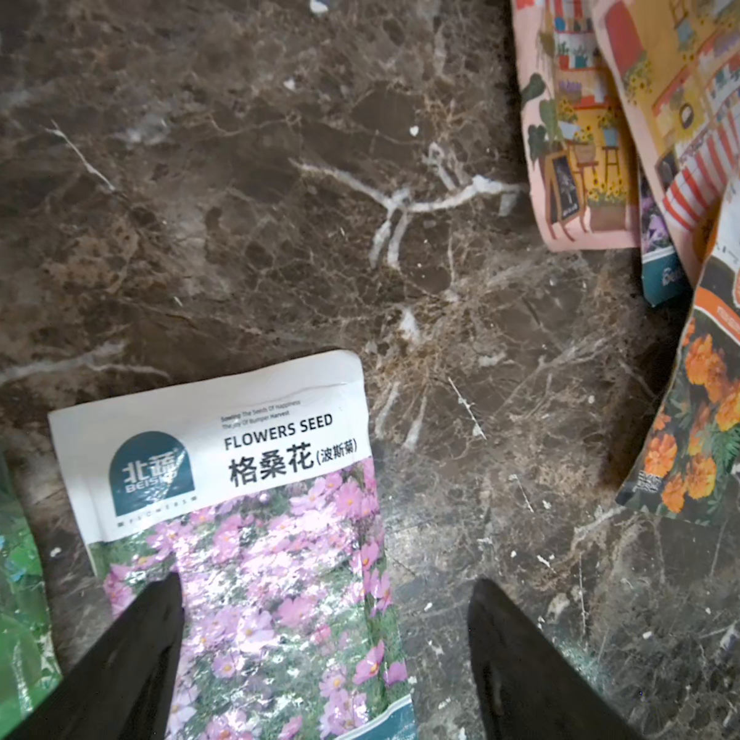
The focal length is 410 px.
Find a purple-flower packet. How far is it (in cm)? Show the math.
Position in the image: (220, 476)
Edges: (103, 586), (383, 543)
Apparent size = sqrt((383 - 103)**2 + (586 - 543)**2) = 283 px
Real size ~ 10.6 cm
Depth = focal length * real size / apparent size = 410 * 10.6 / 283 = 15.4 cm
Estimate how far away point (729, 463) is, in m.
0.26
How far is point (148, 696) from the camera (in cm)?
8.1
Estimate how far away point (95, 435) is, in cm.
13.5
